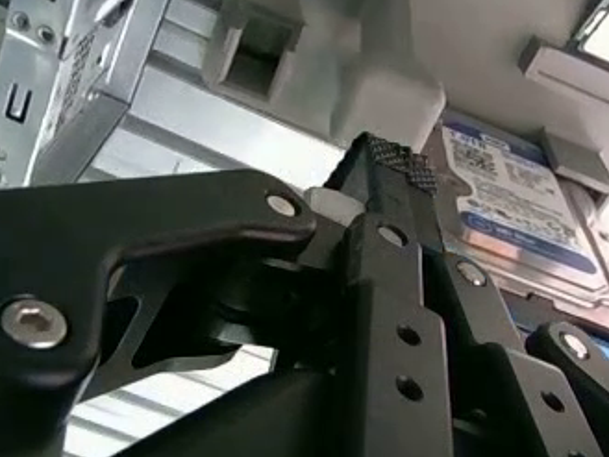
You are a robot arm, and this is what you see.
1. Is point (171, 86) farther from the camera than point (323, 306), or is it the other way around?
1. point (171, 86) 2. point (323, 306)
1. point (171, 86)
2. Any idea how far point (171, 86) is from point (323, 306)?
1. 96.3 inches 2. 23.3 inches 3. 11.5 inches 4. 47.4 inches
3. 11.5 inches
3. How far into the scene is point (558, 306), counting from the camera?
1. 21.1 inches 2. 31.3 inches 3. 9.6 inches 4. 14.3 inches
3. 9.6 inches
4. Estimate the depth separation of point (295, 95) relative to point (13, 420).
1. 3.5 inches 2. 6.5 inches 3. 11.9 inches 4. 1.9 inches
3. 11.9 inches
